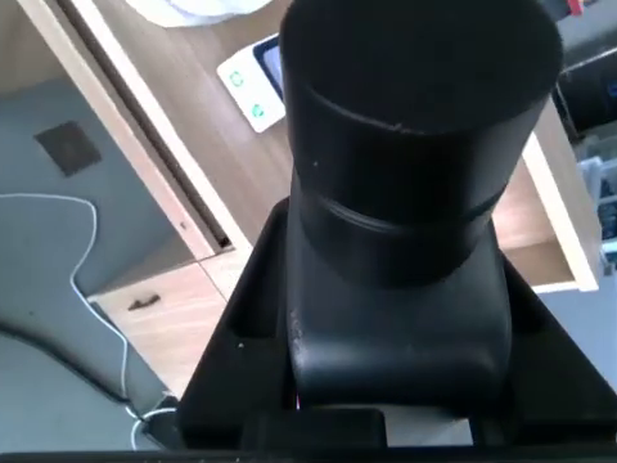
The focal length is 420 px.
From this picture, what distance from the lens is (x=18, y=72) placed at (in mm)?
1022

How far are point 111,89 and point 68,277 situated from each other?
0.713 m

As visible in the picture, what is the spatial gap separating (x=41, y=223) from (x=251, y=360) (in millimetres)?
1128

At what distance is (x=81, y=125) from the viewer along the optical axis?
43.83 inches

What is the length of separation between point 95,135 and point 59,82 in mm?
151

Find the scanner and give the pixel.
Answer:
(257, 79)

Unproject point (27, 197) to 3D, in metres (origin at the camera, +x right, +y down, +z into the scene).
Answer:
(-0.655, -0.080, 1.007)

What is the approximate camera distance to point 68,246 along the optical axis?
1047mm

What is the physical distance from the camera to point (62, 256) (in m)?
1.033

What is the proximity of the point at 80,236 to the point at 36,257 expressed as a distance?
0.346ft

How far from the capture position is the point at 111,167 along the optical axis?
1142mm

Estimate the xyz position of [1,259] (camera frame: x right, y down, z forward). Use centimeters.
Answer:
(-67.8, 6.1, 95.7)

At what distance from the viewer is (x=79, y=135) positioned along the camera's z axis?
1103 mm

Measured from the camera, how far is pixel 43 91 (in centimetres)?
106.7

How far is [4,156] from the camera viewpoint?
984 mm
